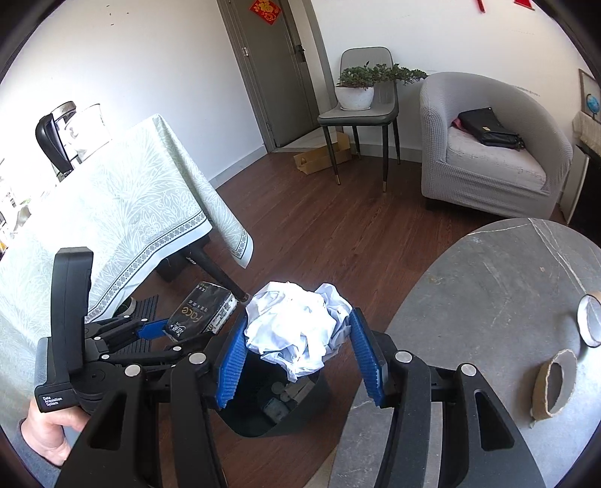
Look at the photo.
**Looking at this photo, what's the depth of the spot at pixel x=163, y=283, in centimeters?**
About 109.5 centimeters from the camera.

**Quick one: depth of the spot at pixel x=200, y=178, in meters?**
0.439 meters.

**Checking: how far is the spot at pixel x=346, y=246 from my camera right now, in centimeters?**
The depth is 96.9 centimeters.

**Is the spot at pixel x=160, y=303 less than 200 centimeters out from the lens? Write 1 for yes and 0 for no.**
1

